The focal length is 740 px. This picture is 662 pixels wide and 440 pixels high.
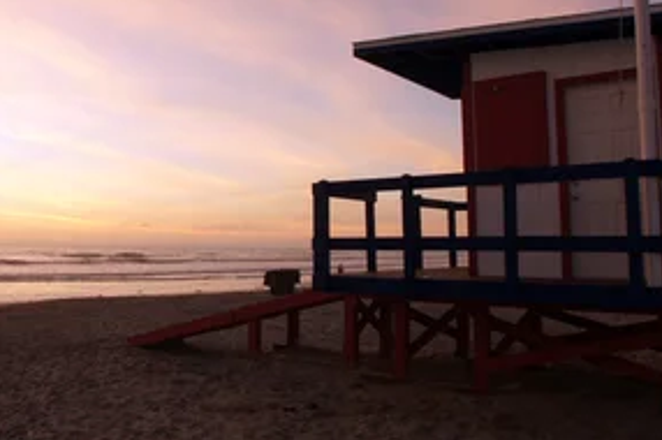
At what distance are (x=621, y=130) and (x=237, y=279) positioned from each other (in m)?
39.4

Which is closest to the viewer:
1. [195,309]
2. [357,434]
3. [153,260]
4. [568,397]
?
[357,434]

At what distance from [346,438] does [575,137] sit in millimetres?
5278

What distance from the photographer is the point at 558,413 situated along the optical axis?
9041mm

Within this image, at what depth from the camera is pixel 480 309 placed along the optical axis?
10053mm

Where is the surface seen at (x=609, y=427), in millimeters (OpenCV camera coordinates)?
(2896, 2165, 8469)

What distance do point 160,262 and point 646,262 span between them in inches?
2616

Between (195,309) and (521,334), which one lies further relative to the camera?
(195,309)

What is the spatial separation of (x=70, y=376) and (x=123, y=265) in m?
56.8

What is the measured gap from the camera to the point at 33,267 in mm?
57560

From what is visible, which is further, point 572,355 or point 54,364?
point 54,364

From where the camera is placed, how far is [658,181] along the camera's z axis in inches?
396

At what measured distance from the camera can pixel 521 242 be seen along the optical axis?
8936 millimetres

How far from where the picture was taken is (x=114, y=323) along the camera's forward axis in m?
19.0

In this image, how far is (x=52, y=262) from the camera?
2559 inches

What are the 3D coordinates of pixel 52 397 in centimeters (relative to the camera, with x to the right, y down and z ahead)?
(-383, 243, 997)

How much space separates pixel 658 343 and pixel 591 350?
750 millimetres

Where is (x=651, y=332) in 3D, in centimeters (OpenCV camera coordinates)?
(365, 127, 925)

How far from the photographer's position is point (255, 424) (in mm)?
8654

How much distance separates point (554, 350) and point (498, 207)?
7.05ft

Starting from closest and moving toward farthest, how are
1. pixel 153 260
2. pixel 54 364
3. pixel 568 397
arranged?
pixel 568 397 → pixel 54 364 → pixel 153 260

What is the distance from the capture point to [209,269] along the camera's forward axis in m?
61.2

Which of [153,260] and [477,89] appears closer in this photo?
[477,89]
